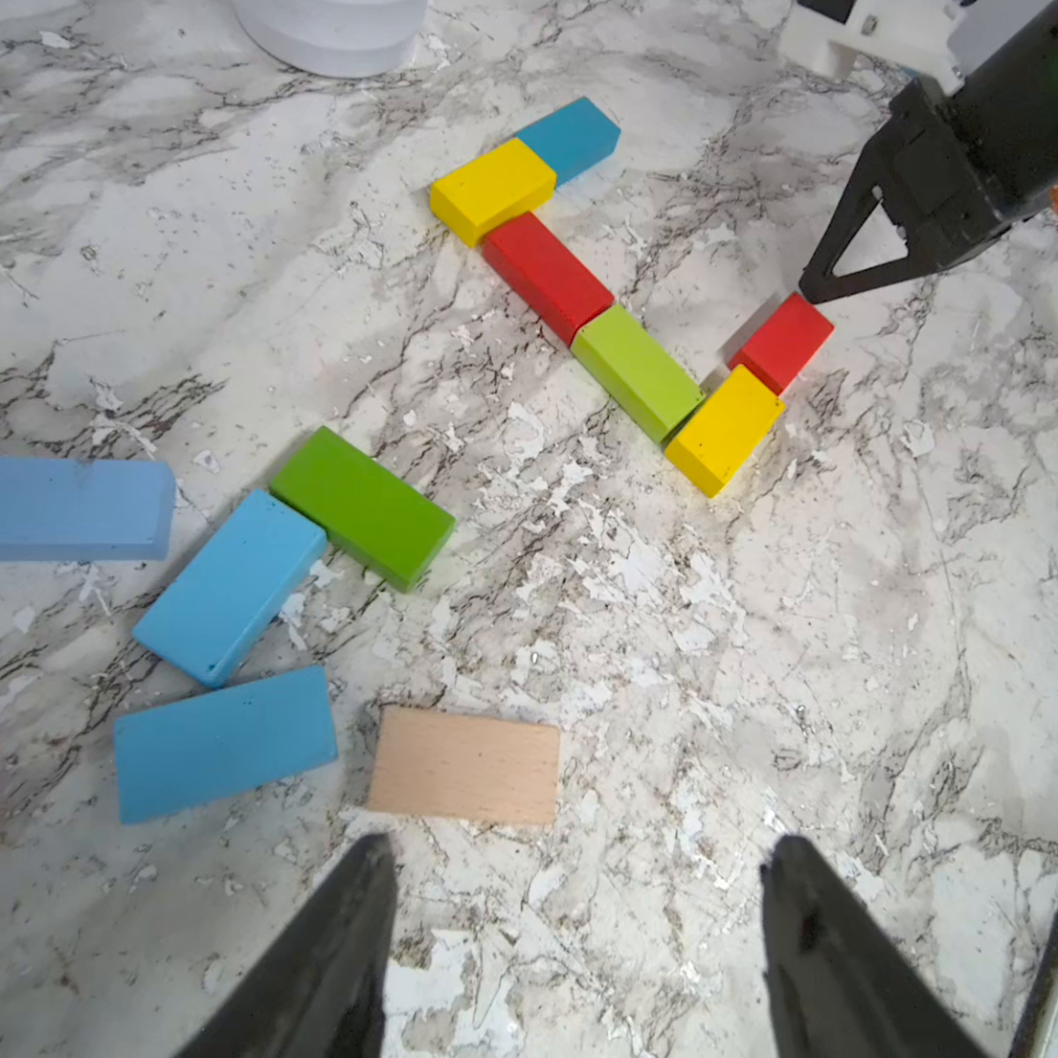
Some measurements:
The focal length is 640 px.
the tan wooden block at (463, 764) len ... 59 mm
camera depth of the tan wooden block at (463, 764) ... 208 mm
